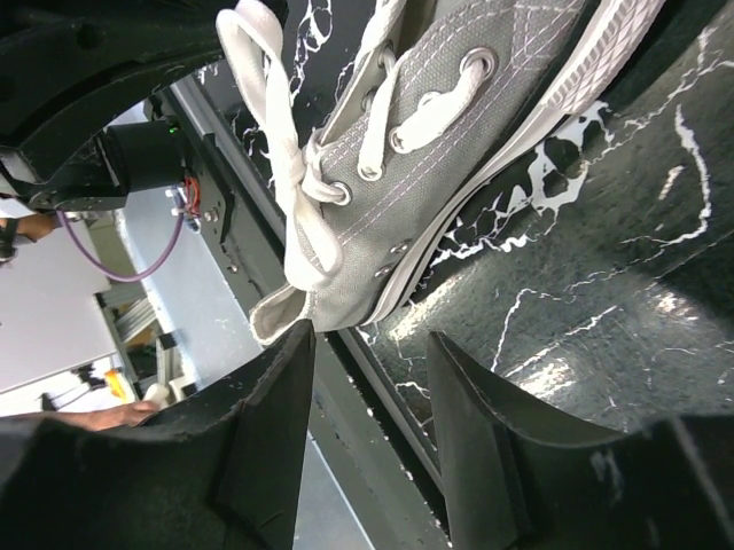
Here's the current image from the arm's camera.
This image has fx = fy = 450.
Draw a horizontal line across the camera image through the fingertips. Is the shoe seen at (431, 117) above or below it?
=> above
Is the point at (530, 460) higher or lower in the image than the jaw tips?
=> lower
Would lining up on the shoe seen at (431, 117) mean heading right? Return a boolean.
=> true
